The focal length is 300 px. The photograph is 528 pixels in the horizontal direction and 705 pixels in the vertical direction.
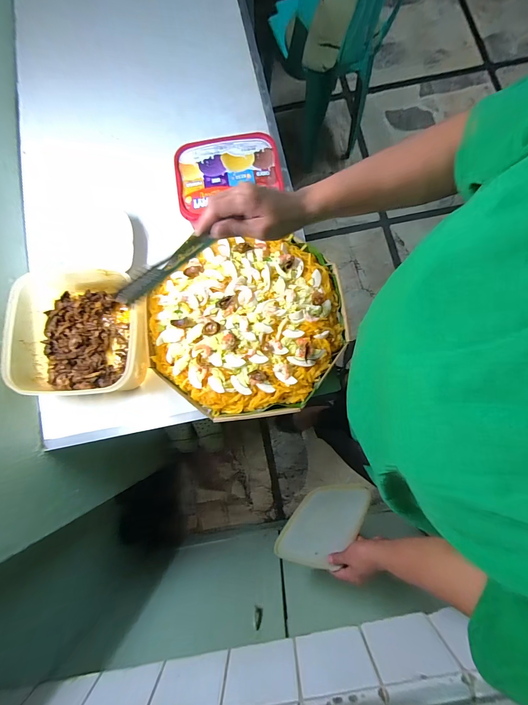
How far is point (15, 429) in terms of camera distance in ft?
1.602

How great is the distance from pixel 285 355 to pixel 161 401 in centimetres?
24.8

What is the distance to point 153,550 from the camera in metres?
1.055

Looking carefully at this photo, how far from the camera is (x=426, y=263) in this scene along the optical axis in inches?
9.12

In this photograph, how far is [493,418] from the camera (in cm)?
16.7

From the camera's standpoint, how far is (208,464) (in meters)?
1.215

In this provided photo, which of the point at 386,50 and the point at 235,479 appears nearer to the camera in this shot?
the point at 235,479

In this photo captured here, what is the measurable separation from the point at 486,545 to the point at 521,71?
7.238 ft

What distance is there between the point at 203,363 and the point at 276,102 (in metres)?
1.725

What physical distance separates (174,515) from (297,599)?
59.1cm

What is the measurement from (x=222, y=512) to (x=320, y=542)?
678 mm

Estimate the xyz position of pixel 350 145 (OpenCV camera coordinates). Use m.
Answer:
(0.405, -0.979, 1.413)

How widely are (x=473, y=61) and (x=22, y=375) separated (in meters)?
2.238

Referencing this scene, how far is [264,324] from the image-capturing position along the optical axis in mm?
523

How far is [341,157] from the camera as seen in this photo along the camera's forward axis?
1435mm

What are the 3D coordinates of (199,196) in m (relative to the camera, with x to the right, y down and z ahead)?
(-0.120, -0.288, 0.545)

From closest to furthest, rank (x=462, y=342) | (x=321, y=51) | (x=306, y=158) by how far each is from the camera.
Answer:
(x=462, y=342)
(x=321, y=51)
(x=306, y=158)

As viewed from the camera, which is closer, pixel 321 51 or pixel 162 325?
pixel 162 325

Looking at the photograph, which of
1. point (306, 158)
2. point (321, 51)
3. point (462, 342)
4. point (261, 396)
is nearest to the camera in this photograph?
point (462, 342)

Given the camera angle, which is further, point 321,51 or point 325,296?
point 321,51

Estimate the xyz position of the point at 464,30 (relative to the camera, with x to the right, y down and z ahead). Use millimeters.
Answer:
(953, -1536, 1435)

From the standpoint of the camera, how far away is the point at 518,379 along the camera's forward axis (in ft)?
0.546

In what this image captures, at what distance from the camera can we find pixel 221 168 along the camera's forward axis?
554mm
